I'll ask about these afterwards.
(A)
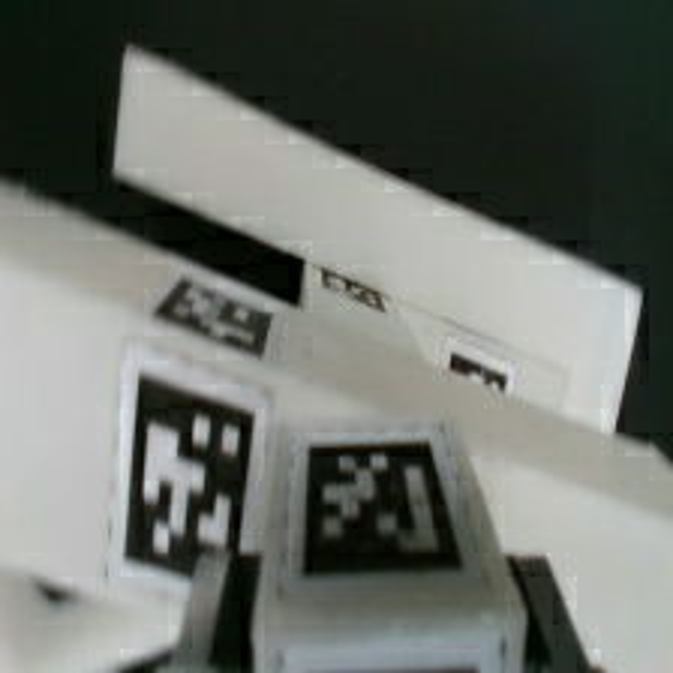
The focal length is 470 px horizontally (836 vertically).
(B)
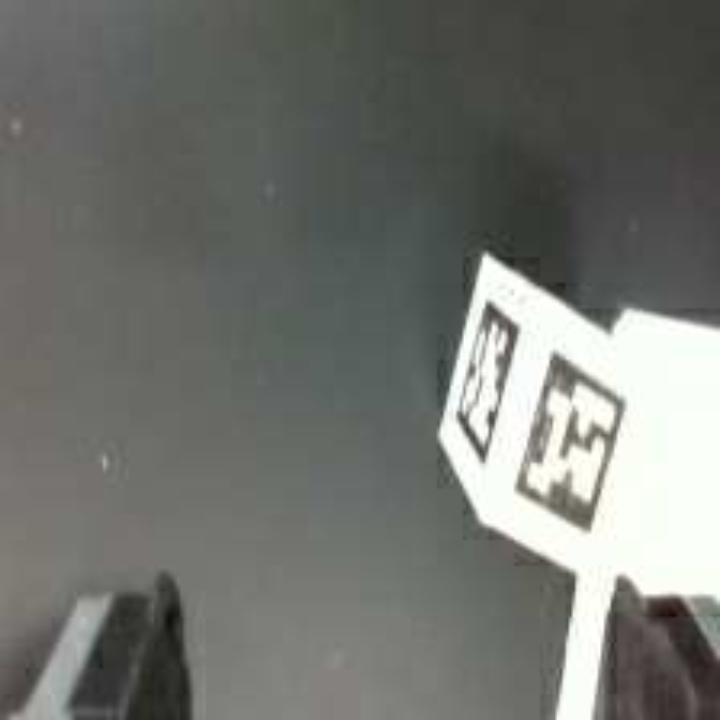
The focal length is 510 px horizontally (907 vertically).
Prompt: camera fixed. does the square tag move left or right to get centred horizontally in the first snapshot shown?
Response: right

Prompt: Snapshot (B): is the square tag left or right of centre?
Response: right

